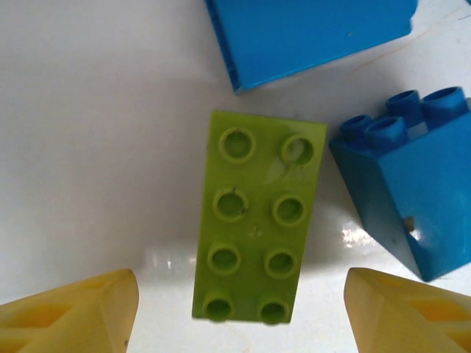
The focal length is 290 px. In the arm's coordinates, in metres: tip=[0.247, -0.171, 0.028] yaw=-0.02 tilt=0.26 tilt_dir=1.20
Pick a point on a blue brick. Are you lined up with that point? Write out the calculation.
Blue brick: pixel (408, 199)
Spot straight below the gripper: (240, 283)
Error right in the image ≈ 0.041 m
Error up in the image ≈ 0.032 m
Image right, in the arm's axes = (cos(yaw), sin(yaw)) = (cos(-0.02), sin(-0.02)) = (1.000, -0.020)
Image up, in the arm's axes = (-sin(yaw), cos(yaw)) = (0.020, 1.000)
Move = error right × image right + error up × image up = 0.041 × (1.000, -0.020) + 0.032 × (0.020, 1.000) = (0.042, 0.031) m
New position = tip + move = (0.247, -0.171) + (0.042, 0.031) = (0.289, -0.140) m
Distance to move = √(0.042² + 0.031²) = 0.052 m
Lined up (within 0.02 m)? 0.052 ≥ 0.02, so no
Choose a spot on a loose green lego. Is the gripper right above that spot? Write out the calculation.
Loose green lego: pixel (257, 221)
Spot straight below the gripper: (240, 283)
Error right in the image ≈ 0.005 m
Error up in the image ≈ 0.024 m
Image right, in the arm's axes = (cos(yaw), sin(yaw)) = (cos(-0.02), sin(-0.02)) = (1.000, -0.020)
Image up, in the arm's axes = (-sin(yaw), cos(yaw)) = (0.020, 1.000)
Move = error right × image right + error up × image up = 0.005 × (1.000, -0.020) + 0.024 × (0.020, 1.000) = (0.005, 0.024) m
New position = tip + move = (0.247, -0.171) + (0.005, 0.024) = (0.252, -0.147) m
Distance to move = √(0.005² + 0.024²) = 0.025 m
Lined up (within 0.02 m)? 0.025 ≥ 0.02, so no
